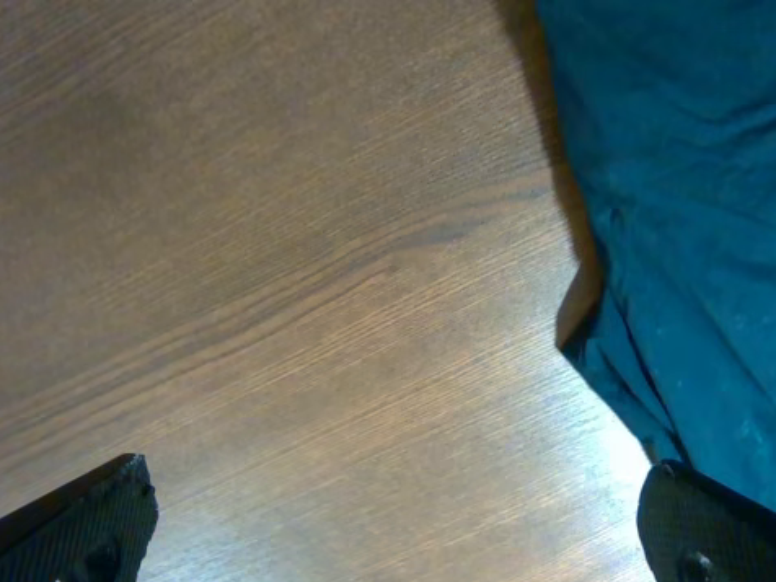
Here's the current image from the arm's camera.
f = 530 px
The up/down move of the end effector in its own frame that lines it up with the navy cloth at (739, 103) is 4.8 cm up.
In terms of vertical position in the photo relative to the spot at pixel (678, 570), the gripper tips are further up.
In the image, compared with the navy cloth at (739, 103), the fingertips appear lower.
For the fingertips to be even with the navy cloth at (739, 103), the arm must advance 20.9 cm.
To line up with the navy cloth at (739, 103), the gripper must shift right.
